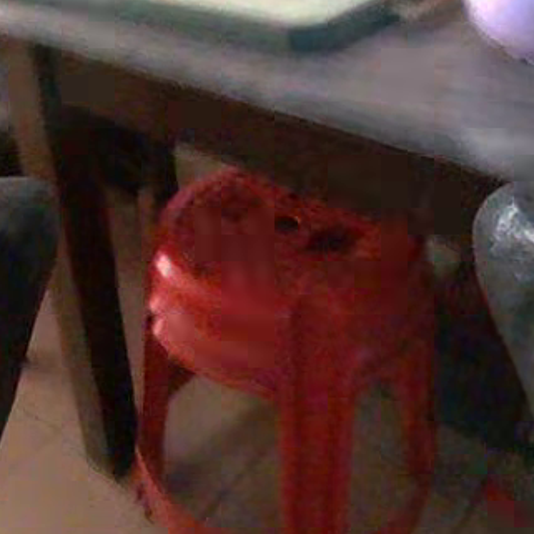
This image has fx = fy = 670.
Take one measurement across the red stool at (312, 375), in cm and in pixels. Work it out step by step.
Physical span ≈ 34.6 cm
Opposite edges: (146, 370), (430, 380)
Apparent span = √((430 − 146)² + (380 − 370)²) = 284 px
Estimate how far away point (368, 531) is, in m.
0.827
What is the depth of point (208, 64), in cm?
45.5
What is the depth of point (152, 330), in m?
0.724
